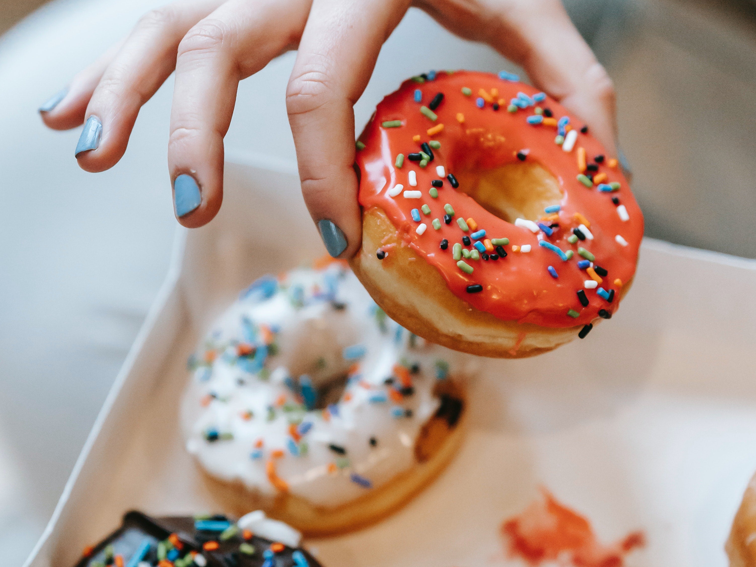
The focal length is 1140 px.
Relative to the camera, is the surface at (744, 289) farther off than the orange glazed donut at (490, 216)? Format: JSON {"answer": true}
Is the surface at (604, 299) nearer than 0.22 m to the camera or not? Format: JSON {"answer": false}
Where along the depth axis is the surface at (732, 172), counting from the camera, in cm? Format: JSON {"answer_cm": 38.5}
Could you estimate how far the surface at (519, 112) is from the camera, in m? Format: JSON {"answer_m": 0.323}
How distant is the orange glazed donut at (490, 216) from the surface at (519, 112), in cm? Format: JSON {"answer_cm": 3.6}
